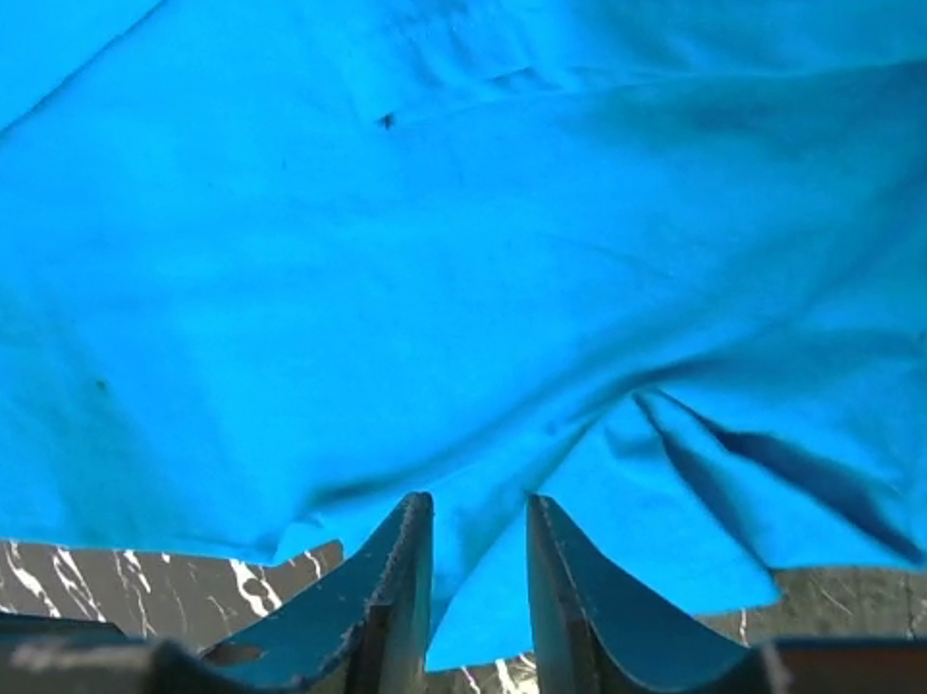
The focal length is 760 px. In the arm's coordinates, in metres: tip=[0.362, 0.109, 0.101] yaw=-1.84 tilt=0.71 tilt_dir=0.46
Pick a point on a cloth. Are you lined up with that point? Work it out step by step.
Cloth: at (261, 240)
Going straight down, the gripper lands at: (617, 394)
Offset right in the image ≈ -0.138 m
Offset up in the image ≈ 0.034 m
Image right, in the arm's axes = (cos(yaw), sin(yaw)) = (cos(-1.84), sin(-1.84)) = (-0.266, -0.964)
Image up, in the arm's axes = (-sin(yaw), cos(yaw)) = (0.964, -0.266)
Move = offset right × image right + offset up × image up = -0.138 × (-0.266, -0.964) + 0.034 × (0.964, -0.266) = (0.069, 0.124) m
Target = tip + move = (0.362, 0.109) + (0.069, 0.124) = (0.431, 0.233) m
Length of the move = √(0.069² + 0.124²) = 0.142 m
Lined up (within 0.02 m)? 0.142 ≥ 0.02, so no
